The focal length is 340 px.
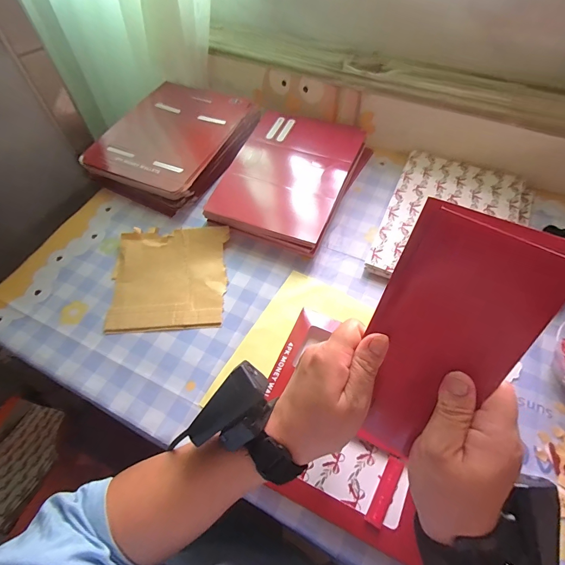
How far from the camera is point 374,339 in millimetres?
252

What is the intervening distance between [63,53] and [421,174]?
1199 mm

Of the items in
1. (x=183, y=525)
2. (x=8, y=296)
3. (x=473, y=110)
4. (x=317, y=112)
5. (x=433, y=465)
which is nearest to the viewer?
(x=433, y=465)

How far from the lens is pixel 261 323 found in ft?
1.41

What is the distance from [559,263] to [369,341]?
12.3cm

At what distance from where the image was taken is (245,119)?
1.986 feet

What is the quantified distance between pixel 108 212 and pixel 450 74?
59.3 cm

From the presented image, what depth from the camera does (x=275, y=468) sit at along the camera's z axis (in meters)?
0.26

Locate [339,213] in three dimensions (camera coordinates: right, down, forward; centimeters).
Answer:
(8.8, -10.8, 53.6)

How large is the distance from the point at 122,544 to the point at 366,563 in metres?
0.21

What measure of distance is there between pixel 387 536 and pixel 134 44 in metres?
0.87

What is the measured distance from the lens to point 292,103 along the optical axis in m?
0.63

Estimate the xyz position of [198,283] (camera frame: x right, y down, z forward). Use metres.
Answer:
(-0.116, 0.002, 0.457)

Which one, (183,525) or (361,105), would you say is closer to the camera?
(183,525)

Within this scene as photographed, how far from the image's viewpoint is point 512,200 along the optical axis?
527 mm

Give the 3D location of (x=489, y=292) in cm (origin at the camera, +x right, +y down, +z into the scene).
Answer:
(13.7, 0.7, 23.1)

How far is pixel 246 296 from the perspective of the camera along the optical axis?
452mm

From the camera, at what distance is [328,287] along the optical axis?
457 mm

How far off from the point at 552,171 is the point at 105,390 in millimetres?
696

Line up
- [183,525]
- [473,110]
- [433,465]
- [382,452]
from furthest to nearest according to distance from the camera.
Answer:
[473,110]
[382,452]
[183,525]
[433,465]

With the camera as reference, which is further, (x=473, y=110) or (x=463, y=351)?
(x=473, y=110)

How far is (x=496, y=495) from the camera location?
0.21 m
